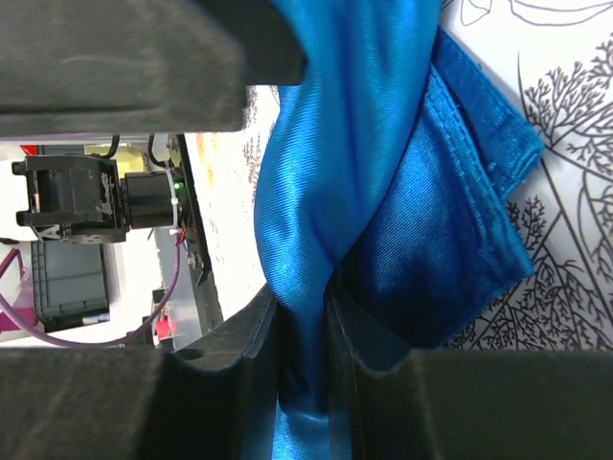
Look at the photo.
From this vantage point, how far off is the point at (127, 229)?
396 mm
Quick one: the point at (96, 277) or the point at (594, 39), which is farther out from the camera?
the point at (96, 277)
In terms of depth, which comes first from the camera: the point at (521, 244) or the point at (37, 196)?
the point at (521, 244)
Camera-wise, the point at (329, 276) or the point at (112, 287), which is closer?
the point at (329, 276)
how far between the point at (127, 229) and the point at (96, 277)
2059 mm
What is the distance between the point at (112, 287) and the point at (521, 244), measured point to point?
2429 mm
